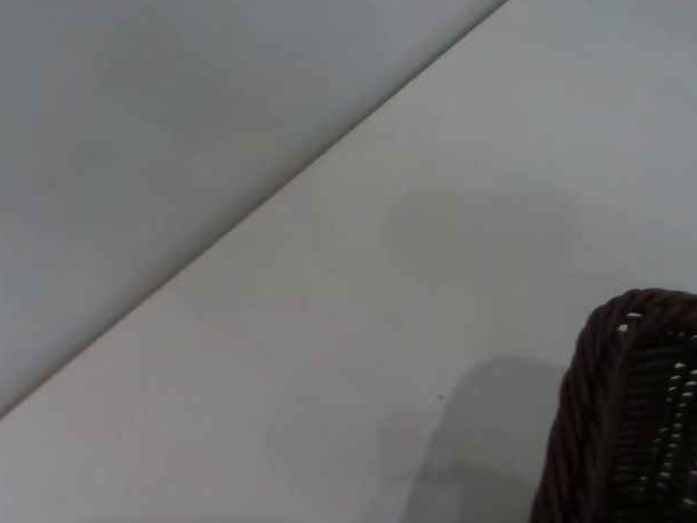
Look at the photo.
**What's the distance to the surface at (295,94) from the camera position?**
The camera is 14.6 inches from the surface at (295,94).

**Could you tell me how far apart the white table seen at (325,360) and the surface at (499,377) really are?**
About 3.3 inches.

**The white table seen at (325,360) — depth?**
13.2 inches from the camera.

